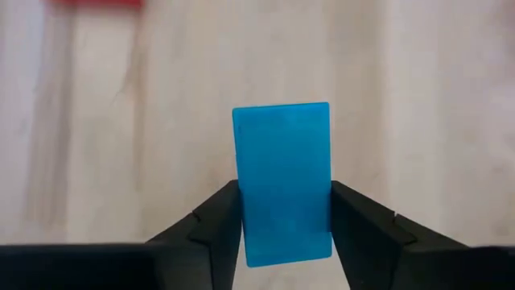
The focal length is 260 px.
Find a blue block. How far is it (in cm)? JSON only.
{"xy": [282, 132], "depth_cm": 9.2}
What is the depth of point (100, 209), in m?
0.18
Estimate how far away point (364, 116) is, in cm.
20.5
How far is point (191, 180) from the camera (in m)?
0.19
